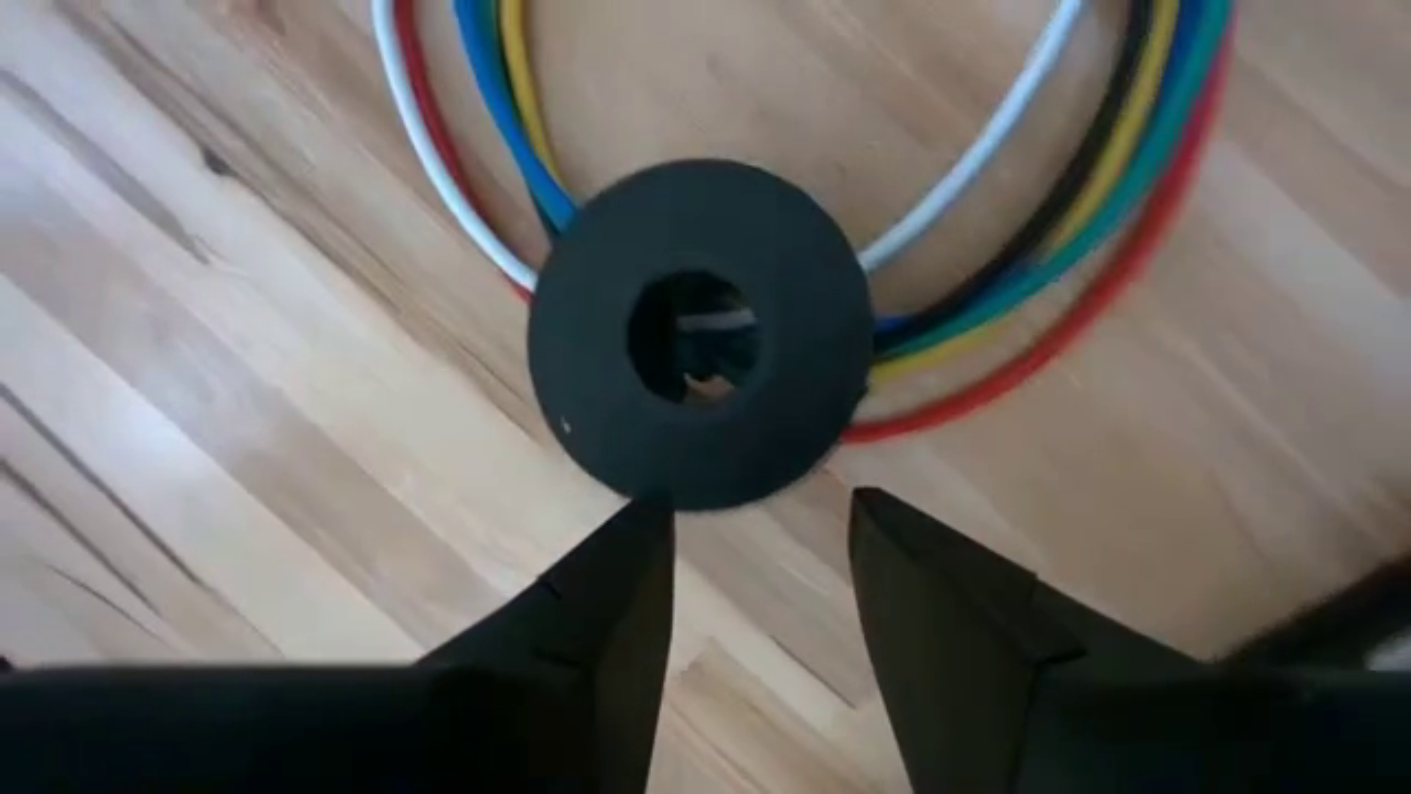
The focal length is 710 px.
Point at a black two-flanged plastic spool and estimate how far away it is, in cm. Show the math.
Pixel: (702, 221)
Endpoints: (701, 162), (701, 508)
Apparent span = 508 - 162 = 346 px
Actual span ~ 6.3 cm
Depth = focal length * actual span / apparent span = 710 * 6.3 / 346 = 12.9 cm
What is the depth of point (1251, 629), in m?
0.16
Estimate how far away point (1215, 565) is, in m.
0.16
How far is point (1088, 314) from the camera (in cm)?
15.1
